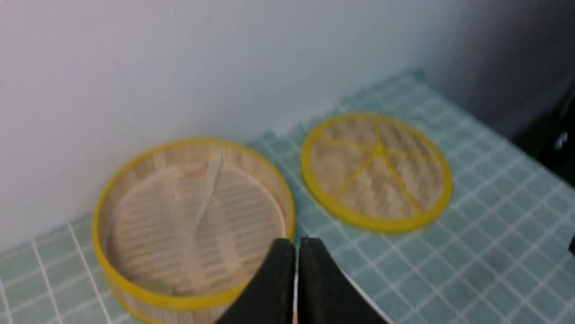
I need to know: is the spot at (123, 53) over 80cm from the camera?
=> No.
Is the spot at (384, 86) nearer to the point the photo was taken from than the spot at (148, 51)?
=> No.
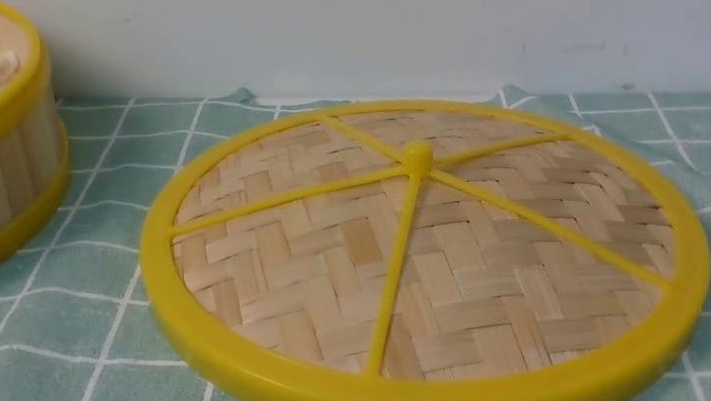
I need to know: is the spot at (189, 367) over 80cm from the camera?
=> No.
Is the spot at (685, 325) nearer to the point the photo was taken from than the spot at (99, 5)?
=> Yes.
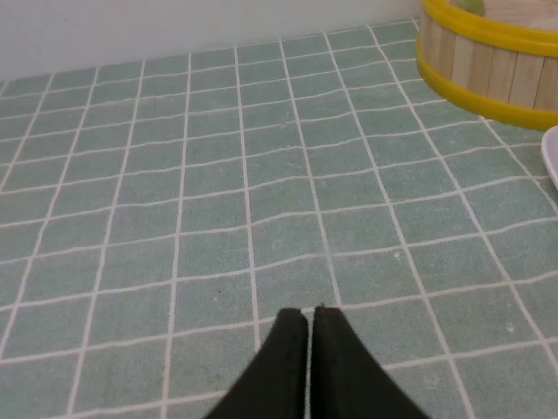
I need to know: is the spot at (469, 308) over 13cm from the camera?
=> Yes.
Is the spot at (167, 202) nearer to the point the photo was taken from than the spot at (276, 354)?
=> No.
